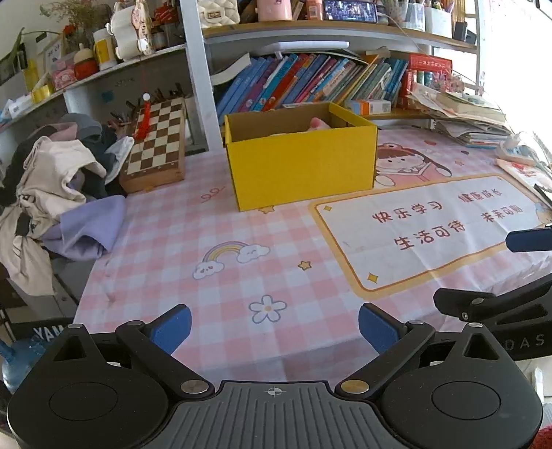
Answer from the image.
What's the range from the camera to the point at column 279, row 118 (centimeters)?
56.1 centimeters.
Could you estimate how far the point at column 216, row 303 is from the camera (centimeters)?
29.3 centimeters.
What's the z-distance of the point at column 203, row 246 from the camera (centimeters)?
38.0 centimeters.
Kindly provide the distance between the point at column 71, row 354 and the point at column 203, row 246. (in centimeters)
31.5 centimeters.
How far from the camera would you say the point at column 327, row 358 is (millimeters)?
246 millimeters.
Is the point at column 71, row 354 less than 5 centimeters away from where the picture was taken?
No.
